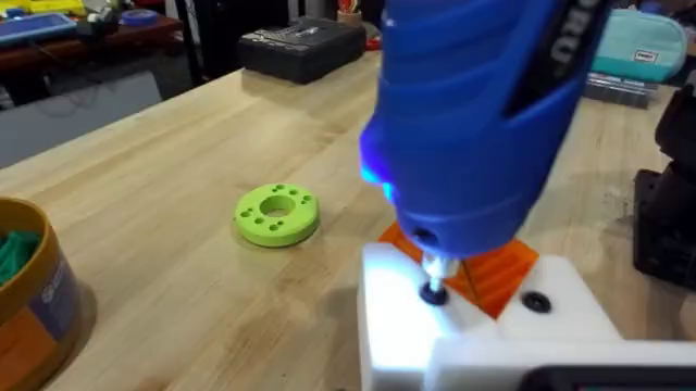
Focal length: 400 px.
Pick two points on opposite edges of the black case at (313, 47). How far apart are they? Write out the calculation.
Actual span ~ 25.8 cm
Endpoints: (247, 67), (365, 32)
Span in pixels = sqrt((365 - 247)**2 + (67 - 32)**2) = 123 px
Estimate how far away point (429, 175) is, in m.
0.110
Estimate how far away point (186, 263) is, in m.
0.382
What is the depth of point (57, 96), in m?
1.302
